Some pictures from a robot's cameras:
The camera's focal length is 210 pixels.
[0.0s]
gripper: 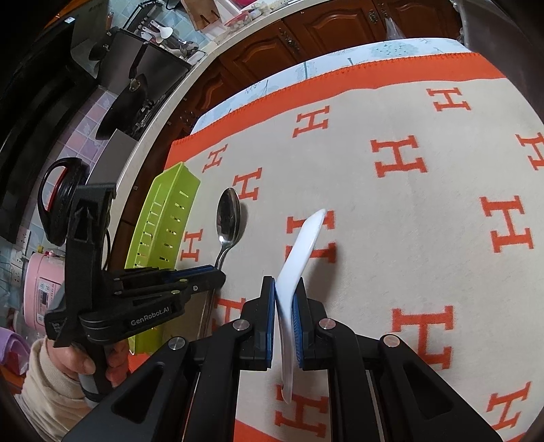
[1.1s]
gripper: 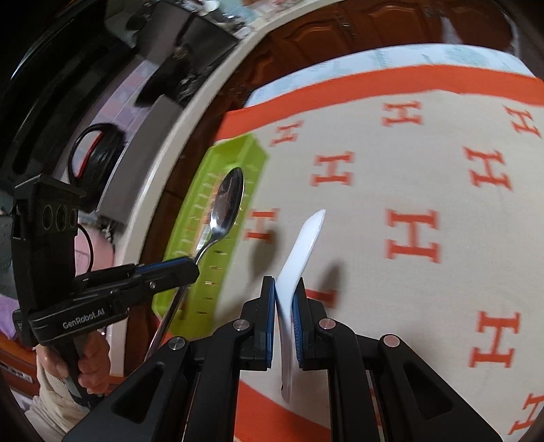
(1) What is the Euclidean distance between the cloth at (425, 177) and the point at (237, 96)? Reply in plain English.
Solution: The direct distance between the cloth at (425, 177) and the point at (237, 96) works out to 62cm.
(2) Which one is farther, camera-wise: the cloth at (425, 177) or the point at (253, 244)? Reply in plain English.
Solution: Between the cloth at (425, 177) and the point at (253, 244), the more distant from the lens is the point at (253, 244).
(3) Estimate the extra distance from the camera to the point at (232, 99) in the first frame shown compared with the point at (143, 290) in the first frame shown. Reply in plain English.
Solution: Taking the point at (143, 290) in the first frame shown as the reference, the point at (232, 99) in the first frame shown is farther away by 28cm.
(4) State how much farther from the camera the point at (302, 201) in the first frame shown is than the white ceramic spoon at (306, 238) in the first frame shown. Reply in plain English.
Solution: Behind the white ceramic spoon at (306, 238) in the first frame shown, at a greater camera distance, sits the point at (302, 201) in the first frame shown, by 7cm.
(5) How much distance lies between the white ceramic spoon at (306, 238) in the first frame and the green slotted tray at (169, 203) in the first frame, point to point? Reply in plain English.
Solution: From the white ceramic spoon at (306, 238) in the first frame to the green slotted tray at (169, 203) in the first frame it is 23cm.
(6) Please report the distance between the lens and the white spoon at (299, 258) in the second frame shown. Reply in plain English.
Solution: The white spoon at (299, 258) in the second frame shown sits 11cm from the camera.
